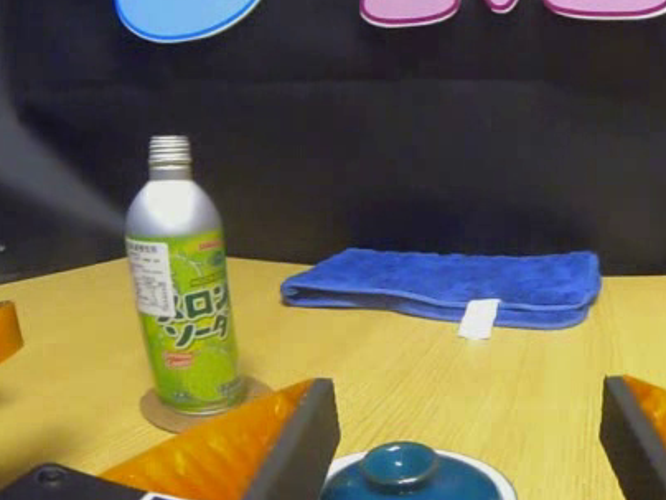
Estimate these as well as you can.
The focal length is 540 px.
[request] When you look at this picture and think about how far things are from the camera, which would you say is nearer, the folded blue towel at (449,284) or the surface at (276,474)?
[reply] Between the folded blue towel at (449,284) and the surface at (276,474), the one that comes first in depth is the surface at (276,474).
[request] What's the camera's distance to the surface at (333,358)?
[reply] The z-distance from the camera to the surface at (333,358) is 461 millimetres.
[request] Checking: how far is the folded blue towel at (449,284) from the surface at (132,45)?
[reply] The direct distance between the folded blue towel at (449,284) and the surface at (132,45) works out to 604 millimetres.
